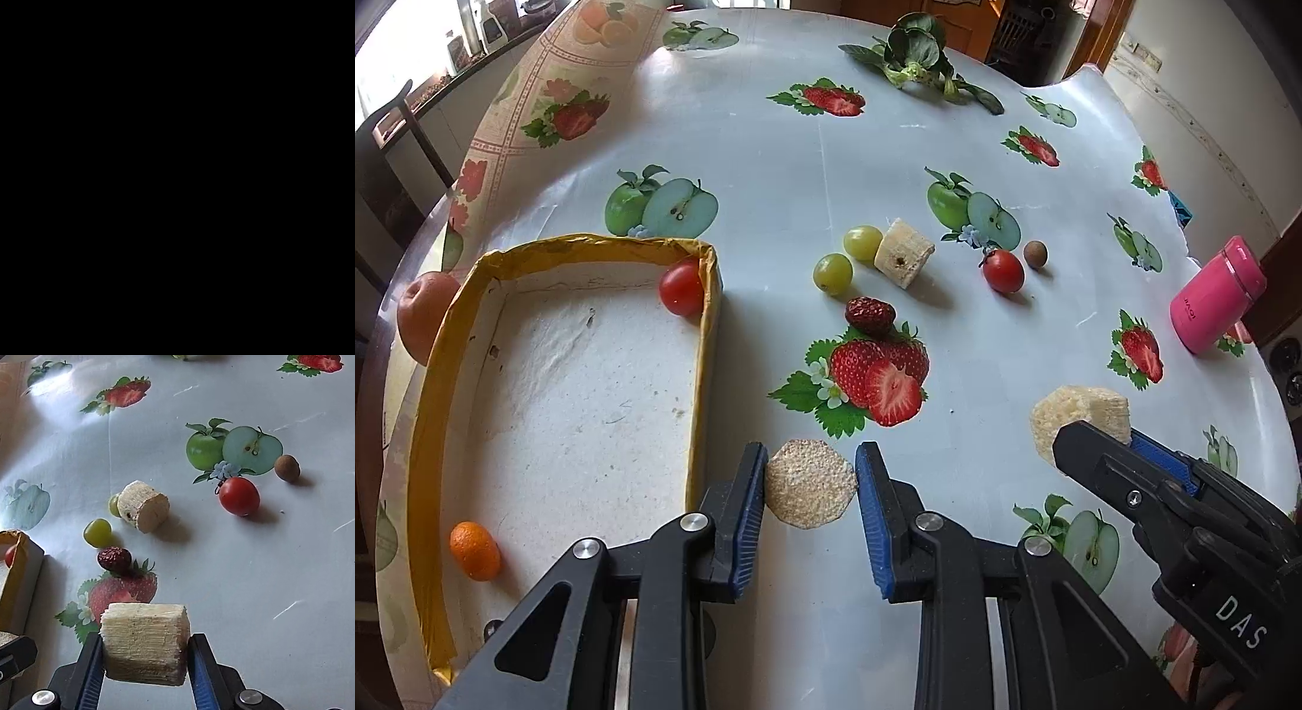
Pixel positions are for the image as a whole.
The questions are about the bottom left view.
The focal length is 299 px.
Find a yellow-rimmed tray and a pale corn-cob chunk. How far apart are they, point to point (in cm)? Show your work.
Yellow-rimmed tray: at (20, 564), depth ≈ 26.3 cm
Pale corn-cob chunk: at (145, 643), depth ≈ 11.4 cm
Difference in the image plane ≈ 12.0 cm
Depth difference = 26.3 - 11.4 = 14.9 cm
Distance = √(difference in the image plane² + depth difference²) = √(12.0² + 14.9²) = 19.1 cm
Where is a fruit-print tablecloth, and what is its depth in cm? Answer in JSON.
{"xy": [306, 570], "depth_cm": 18.3}
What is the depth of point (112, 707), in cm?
19.4
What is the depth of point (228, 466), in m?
0.252
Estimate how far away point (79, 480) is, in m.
0.317
